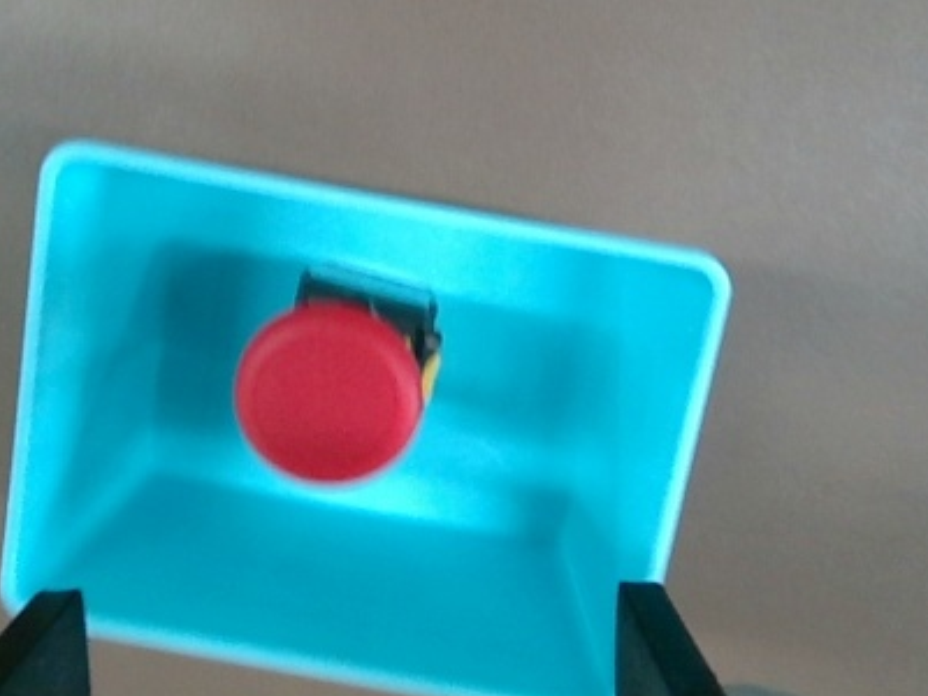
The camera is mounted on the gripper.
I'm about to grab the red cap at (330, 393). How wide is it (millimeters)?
38 millimeters
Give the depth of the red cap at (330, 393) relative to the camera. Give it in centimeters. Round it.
18 centimeters
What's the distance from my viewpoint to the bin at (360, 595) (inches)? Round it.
9 inches
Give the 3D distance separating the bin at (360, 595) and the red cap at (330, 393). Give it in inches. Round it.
3 inches
